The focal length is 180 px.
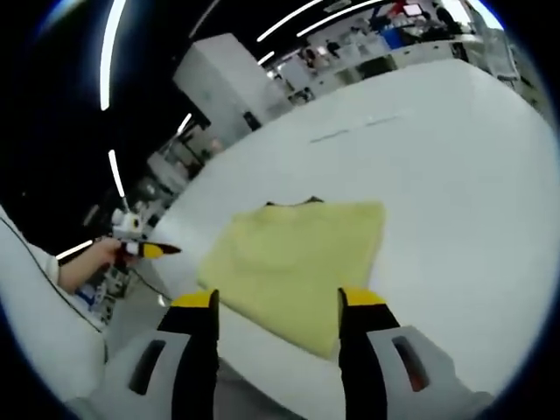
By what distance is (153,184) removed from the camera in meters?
4.727

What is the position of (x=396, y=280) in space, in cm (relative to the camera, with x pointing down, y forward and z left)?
(7.3, 15.5, -12.4)

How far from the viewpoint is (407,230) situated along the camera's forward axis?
0.595 ft

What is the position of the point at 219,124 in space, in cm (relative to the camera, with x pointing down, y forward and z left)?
(-159.7, 309.6, 108.9)

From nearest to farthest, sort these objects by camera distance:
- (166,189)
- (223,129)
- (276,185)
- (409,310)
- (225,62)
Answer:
(409,310) < (276,185) < (225,62) < (223,129) < (166,189)

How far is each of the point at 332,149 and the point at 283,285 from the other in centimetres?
34.1

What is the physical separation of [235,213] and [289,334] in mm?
381

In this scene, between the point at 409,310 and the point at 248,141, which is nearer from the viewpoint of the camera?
the point at 409,310

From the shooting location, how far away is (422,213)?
179 mm

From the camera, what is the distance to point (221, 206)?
2.085 ft

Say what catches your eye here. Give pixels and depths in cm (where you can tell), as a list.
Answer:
- garment (293, 258): 25.8 cm
- table (472, 192)

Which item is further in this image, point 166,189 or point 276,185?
point 166,189

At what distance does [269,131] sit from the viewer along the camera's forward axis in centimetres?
104.0

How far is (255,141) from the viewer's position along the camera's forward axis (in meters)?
1.092

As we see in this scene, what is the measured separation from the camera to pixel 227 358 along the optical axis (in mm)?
201

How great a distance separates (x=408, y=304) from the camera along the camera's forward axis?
5.09 inches

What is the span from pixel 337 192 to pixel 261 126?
2723 millimetres

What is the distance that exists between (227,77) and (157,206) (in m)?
4.299
